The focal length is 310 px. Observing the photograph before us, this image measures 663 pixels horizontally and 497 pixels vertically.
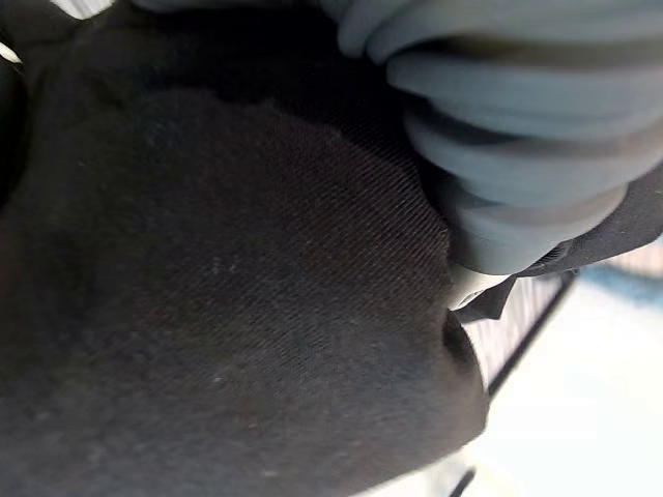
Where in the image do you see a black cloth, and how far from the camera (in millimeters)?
(229, 289), 55 millimeters

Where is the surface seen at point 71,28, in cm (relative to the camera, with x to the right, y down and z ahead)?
(-7.5, -6.4, 8.6)

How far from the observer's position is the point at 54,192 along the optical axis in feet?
0.20

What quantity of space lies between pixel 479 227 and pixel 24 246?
0.285ft

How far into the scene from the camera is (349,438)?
67mm

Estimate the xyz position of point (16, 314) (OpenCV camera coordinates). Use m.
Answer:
(-0.055, 0.010, 0.053)

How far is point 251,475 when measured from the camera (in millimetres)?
61

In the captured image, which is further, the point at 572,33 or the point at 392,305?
the point at 392,305

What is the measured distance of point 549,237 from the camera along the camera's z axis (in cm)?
6.4

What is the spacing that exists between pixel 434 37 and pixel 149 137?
0.169ft

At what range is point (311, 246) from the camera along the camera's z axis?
5.8 centimetres

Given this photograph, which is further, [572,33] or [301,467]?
[301,467]

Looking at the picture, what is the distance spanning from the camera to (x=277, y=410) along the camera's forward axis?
6.1 centimetres

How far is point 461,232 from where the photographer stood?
0.07 metres

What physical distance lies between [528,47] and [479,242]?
3.7cm

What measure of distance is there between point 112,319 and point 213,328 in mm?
16

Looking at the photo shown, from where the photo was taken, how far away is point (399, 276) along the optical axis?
0.06m
